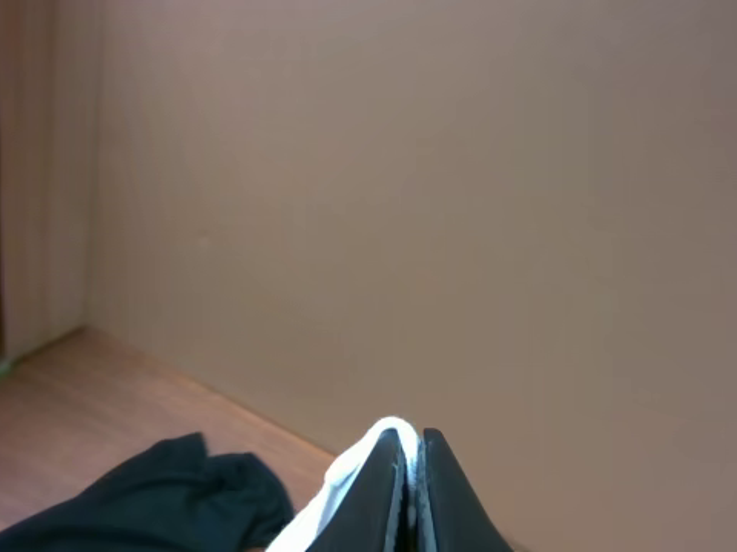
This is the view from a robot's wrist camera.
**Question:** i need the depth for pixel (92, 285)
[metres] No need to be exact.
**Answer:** 0.78 meters

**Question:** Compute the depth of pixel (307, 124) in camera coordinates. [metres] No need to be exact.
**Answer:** 0.55 meters

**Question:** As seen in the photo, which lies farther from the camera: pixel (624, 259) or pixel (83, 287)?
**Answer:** pixel (83, 287)

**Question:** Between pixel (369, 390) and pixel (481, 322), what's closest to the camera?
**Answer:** pixel (481, 322)

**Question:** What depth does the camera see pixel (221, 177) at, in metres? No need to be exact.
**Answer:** 0.62 meters

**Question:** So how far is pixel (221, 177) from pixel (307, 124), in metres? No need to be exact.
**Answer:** 0.14 meters

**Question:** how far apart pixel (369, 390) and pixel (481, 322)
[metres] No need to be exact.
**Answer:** 0.19 meters

